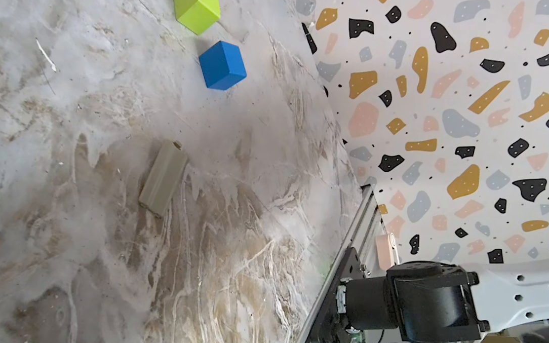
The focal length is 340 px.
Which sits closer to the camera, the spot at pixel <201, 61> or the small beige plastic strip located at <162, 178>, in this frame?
the small beige plastic strip located at <162, 178>
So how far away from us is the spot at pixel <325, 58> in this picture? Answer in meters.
around 0.701 m
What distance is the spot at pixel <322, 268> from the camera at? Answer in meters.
around 0.453 m
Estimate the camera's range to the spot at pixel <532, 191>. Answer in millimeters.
around 662 mm
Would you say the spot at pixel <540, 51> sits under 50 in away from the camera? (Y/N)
Y
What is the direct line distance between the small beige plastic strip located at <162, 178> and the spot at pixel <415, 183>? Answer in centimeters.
around 58.1 cm
